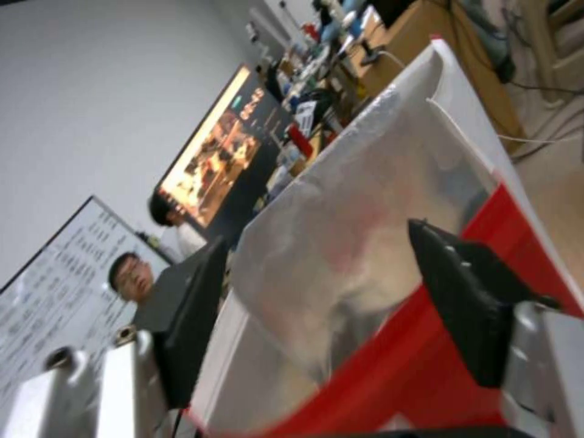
Question: Estimate depth: the spot at x=371, y=183.
a. 0.35m b. 0.53m c. 1.26m d. 0.82m
Answer: a

Question: What distance is the spot at x=239, y=91 from the camera at?
a. 1.28m b. 0.27m c. 2.81m d. 0.59m
Answer: a

Question: Say the depth of the spot at x=42, y=75.
a. 4.37m b. 2.37m c. 1.29m
Answer: b

Question: farther from camera: the spot at x=437, y=235 or the spot at x=326, y=286?
a. the spot at x=326, y=286 b. the spot at x=437, y=235
Answer: a

Question: So is the spot at x=55, y=61 further from the camera than 6m, would you say?
a. No b. Yes
Answer: a

Question: Where along the depth axis is the spot at x=40, y=35, counting from the camera?
a. 4.05m b. 6.62m c. 1.52m d. 2.48m
Answer: d

